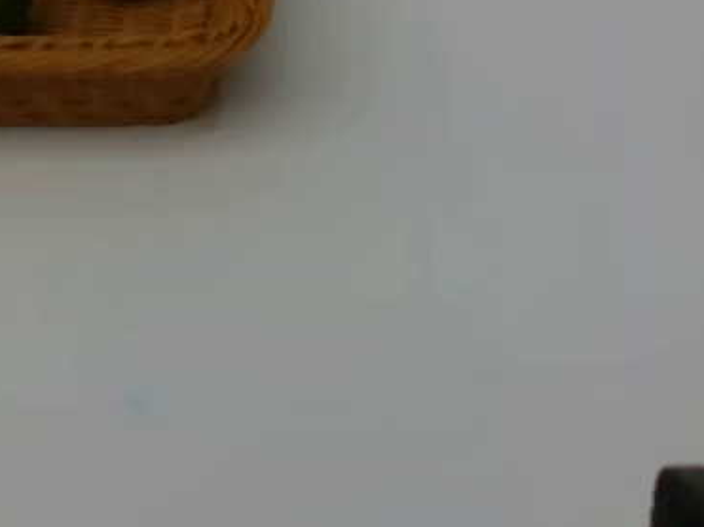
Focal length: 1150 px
What distance separates point (x=401, y=450) from the camera?
~17.2 in
Report the point-to-point distance between point (x=401, y=450) and point (x=444, y=471).
~0.7 in
Is it point (x=536, y=78) or point (x=668, y=452) that's farther from the camera?
Point (x=536, y=78)
Distance of point (x=473, y=296) from camera < 14 in? Answer yes or no.
No
Given 29 in, is point (x=570, y=304) nearer the camera than that? Answer yes or no.
Yes
